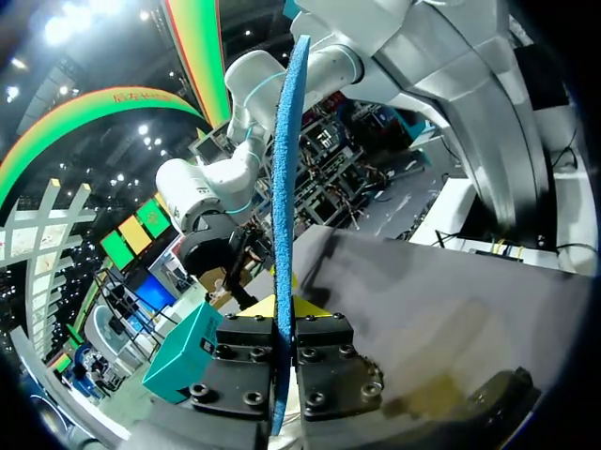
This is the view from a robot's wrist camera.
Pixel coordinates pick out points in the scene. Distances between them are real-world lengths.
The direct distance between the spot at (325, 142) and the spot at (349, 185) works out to 0.7 metres.
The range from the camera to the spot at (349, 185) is 2.8 metres.
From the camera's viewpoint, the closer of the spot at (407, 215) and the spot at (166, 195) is the spot at (166, 195).
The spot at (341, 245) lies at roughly 0.6 metres from the camera.
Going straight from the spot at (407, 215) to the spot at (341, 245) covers 1.5 metres.
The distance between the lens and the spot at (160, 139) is 4.6 metres.
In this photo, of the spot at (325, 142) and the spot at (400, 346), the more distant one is the spot at (325, 142).
